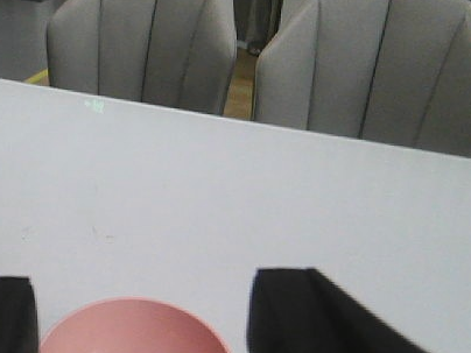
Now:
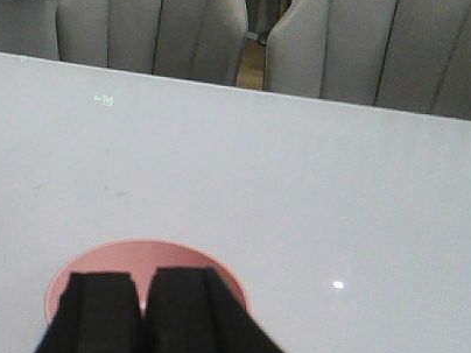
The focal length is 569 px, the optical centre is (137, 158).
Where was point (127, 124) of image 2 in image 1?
[116, 157]
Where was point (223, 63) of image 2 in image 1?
[212, 87]
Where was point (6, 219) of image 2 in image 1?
out of view
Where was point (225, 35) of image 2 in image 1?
[215, 57]
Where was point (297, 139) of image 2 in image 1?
[284, 175]
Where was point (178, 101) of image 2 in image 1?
[167, 132]
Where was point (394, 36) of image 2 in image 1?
[381, 61]
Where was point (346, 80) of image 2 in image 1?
[334, 104]
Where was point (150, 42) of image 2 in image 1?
[141, 61]
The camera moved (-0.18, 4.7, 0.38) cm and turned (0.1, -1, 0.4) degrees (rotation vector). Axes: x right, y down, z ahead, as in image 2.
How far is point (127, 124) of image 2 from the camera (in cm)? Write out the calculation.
Match in image 1: (116, 157)
Lens distortion: small
Corrected for the turn = (116, 157) rotated by (-0.1, 1, -0.4) degrees = (126, 158)
Parallax in y = 158 − 124 = 34 px
Pixels from centre = 158 − 158 = 0 px
Depth = (focal length × move down − pixels from centre × move ahead) ÷ parallax = (569 × 4.7 − 0 × 0.38) ÷ 34 = (2674.3 − 0) ÷ 34 = 2674.3 ÷ 34 = 78.7 cm
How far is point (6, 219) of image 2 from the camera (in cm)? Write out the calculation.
Match in image 1: out of view, so can't triangulate
Depth ≈ 56.1 cm
